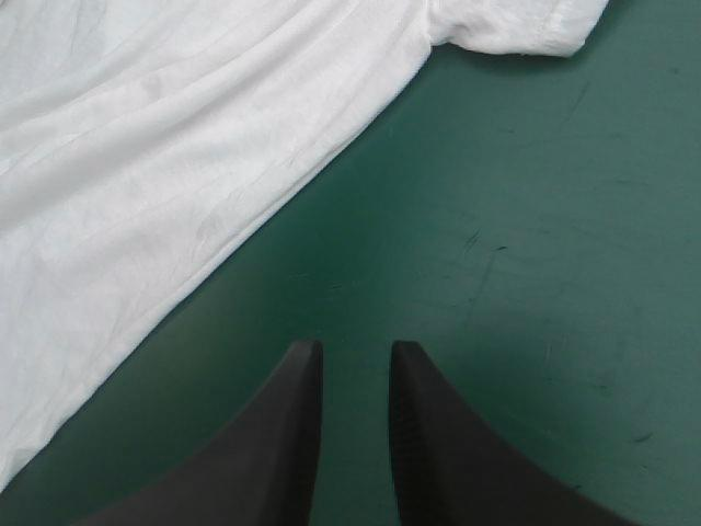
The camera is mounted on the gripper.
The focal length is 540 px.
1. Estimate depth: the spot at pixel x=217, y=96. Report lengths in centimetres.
28.7 centimetres
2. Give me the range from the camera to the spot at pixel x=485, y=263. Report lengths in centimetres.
24.2 centimetres
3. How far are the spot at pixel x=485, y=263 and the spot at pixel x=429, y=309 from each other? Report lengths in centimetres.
3.2 centimetres
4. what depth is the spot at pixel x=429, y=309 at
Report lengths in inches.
9.6 inches
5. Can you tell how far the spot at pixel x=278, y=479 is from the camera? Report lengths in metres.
0.069 metres
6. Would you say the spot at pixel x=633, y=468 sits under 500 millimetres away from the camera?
yes
